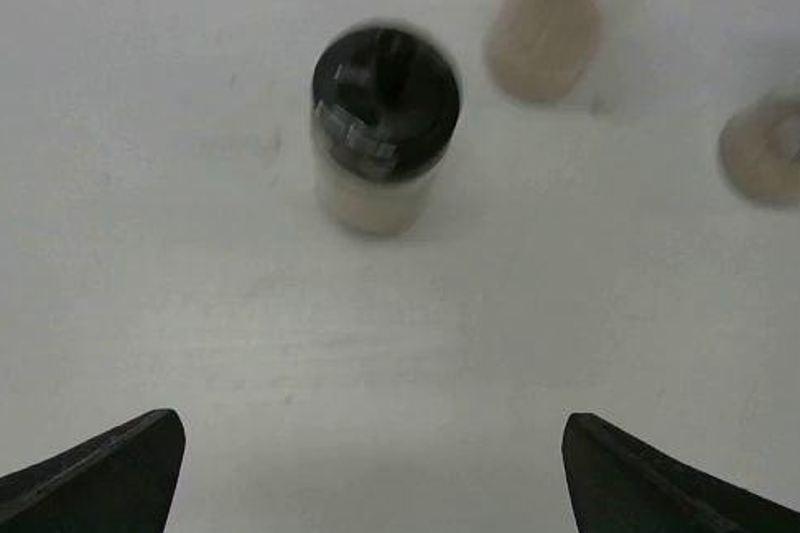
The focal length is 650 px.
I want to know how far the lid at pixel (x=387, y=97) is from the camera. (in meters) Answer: around 0.276 meters
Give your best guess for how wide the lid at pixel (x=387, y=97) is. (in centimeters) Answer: around 6.5 centimeters
